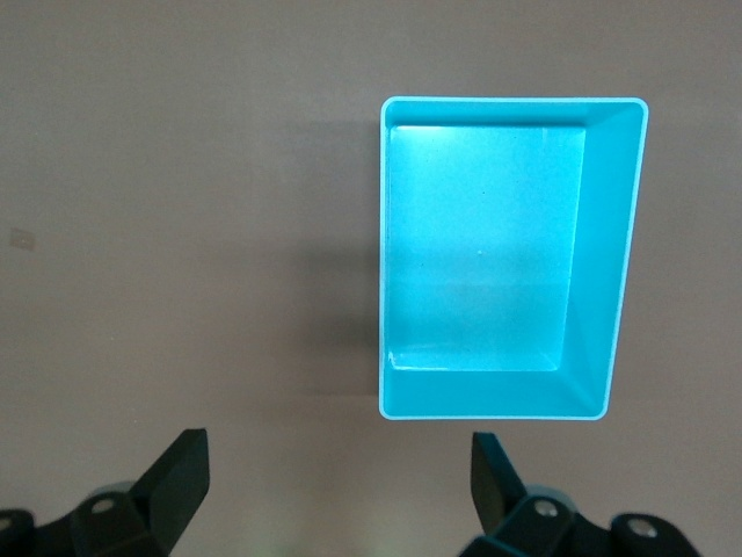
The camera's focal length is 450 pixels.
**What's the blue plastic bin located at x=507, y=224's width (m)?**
0.258 metres

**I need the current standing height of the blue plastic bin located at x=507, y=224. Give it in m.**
0.093 metres

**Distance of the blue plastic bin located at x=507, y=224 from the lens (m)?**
0.522 metres

